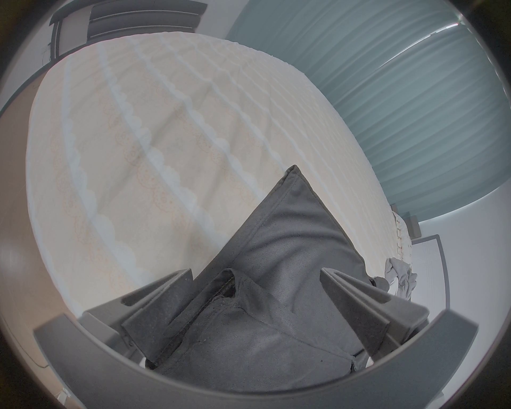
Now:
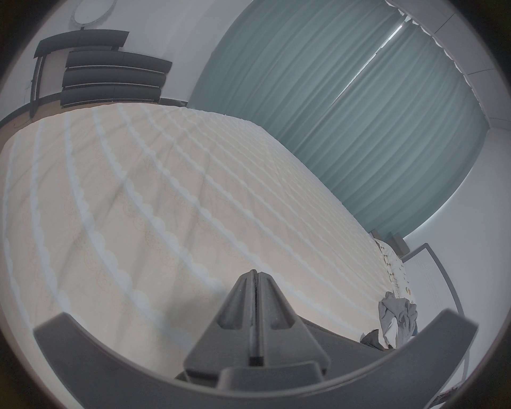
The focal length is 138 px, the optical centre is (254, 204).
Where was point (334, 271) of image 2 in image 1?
[360, 208]
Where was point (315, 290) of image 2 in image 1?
[347, 211]
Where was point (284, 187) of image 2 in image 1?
[327, 128]
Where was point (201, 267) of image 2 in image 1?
[277, 154]
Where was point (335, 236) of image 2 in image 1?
[363, 185]
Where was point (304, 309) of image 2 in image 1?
[340, 219]
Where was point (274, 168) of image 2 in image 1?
[319, 111]
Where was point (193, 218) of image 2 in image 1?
[268, 122]
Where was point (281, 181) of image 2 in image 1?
[324, 123]
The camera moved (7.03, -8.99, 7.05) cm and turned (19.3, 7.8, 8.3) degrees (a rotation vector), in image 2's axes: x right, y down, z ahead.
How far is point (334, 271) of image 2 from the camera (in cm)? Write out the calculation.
Match in image 1: (360, 208)
Lens distortion: too large to triangulate
Estimated depth ~ 33.2 cm
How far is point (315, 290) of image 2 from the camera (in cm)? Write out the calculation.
Match in image 1: (347, 211)
Lens distortion: too large to triangulate
Estimated depth ~ 25.0 cm
